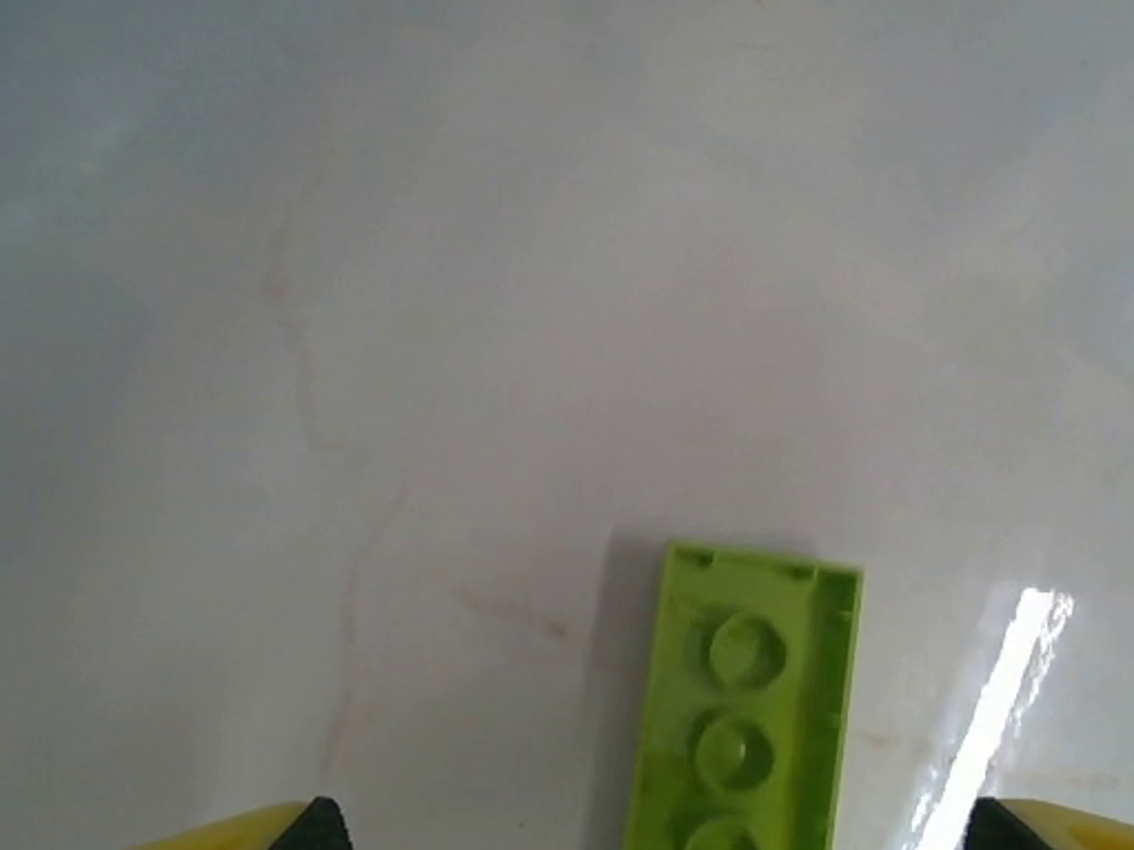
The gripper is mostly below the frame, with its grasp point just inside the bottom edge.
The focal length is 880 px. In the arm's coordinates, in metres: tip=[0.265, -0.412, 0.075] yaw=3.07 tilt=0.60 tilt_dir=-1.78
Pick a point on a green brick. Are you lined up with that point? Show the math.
Green brick: at (733, 755)
Spot straight below the gripper: (628, 782)
Error right in the picture ~ 0.017 m
Error up in the picture ~ 0.004 m
Picture right, in the arm's axes = (cos(yaw), sin(yaw)) = (cos(3.07), sin(3.07)) = (-0.997, 0.072)
Picture up, in the arm's axes = (-sin(yaw), cos(yaw)) = (-0.072, -0.997)
Move = error right * picture right + error up * picture up = 0.017 * (-0.997, 0.072) + 0.004 * (-0.072, -0.997) = (-0.017, -0.003) m
Target = tip + move = (0.265, -0.412) + (-0.017, -0.003) = (0.248, -0.415) m
Distance to move = sqrt((-0.017)**2 + (-0.003)**2) = 0.017 m
Lined up (within 0.02 m)? 0.017 < 0.02, so yes
